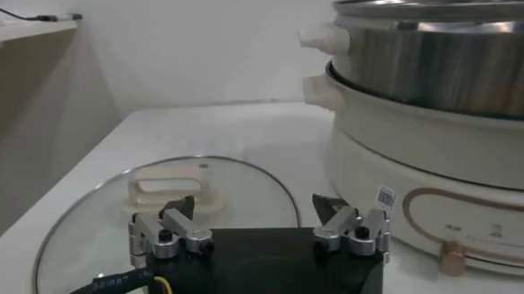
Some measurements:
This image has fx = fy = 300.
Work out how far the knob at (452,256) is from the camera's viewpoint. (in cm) ~23.7cm
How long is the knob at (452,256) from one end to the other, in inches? ~1.1in
